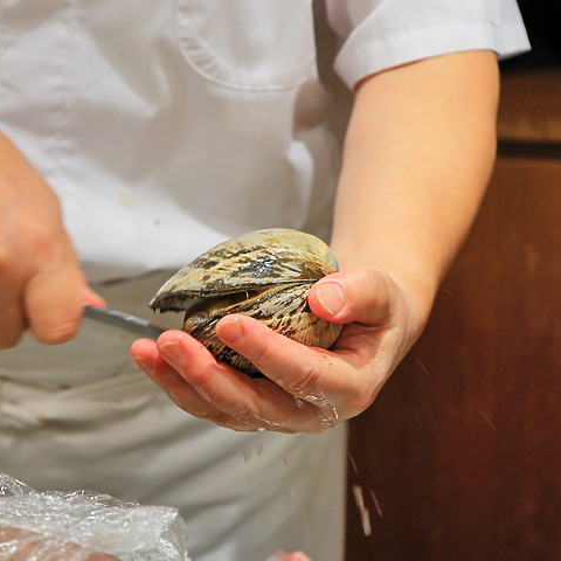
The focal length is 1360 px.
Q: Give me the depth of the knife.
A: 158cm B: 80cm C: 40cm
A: B
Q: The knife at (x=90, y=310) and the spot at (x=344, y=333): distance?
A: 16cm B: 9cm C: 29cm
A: A
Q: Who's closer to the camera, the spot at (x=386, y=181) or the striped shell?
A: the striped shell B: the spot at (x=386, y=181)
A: A
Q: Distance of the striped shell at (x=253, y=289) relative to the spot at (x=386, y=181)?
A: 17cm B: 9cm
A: A
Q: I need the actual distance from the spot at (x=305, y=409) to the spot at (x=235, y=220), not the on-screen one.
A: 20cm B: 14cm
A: A
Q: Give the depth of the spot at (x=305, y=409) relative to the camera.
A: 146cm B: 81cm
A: B
